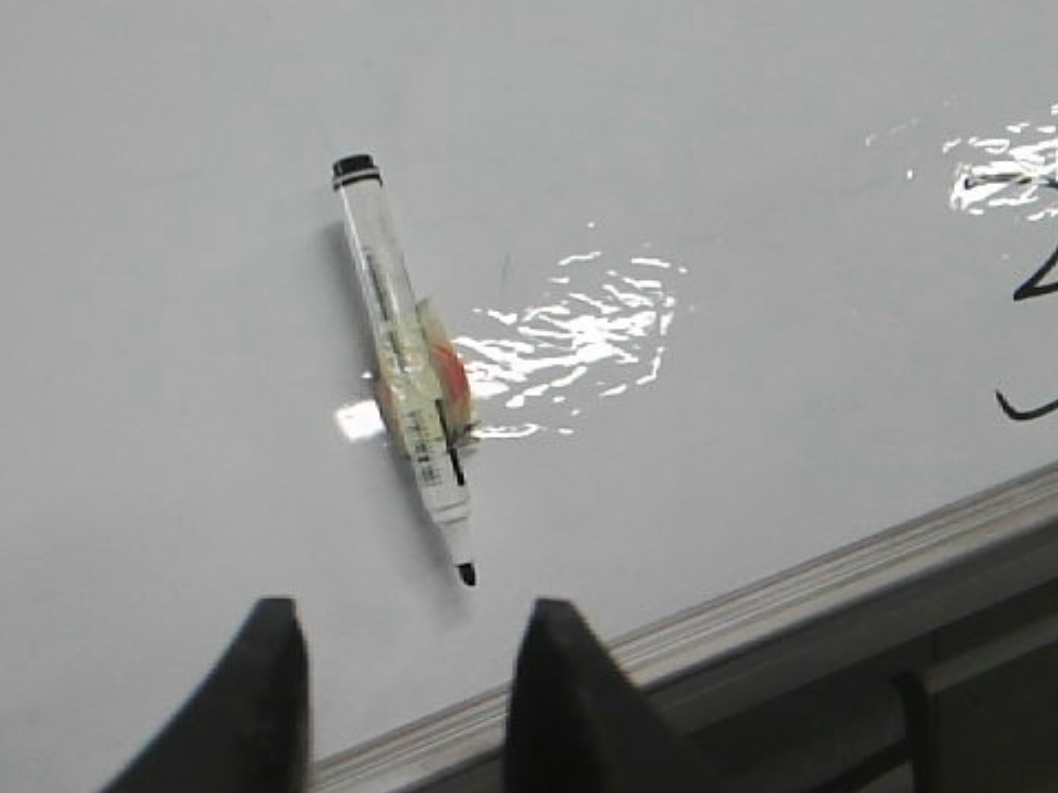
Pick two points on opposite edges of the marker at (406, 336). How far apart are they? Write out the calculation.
Actual size ≈ 13.6 cm
Endpoints: (355, 155), (476, 579)
Size in the image = √((476 - 355)² + (579 - 155)²) = 441 px
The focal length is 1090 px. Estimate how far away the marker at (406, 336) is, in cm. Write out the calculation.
Depth = focal length × actual size / size in the image = 1090 × 13.6 / 441 = 33.6 cm
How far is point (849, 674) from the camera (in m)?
0.447
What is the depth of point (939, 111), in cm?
38.5
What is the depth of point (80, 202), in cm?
34.9
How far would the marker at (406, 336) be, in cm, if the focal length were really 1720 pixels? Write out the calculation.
Depth = focal length × actual size / size in the image = 1720 × 13.6 / 441 = 53.0 cm
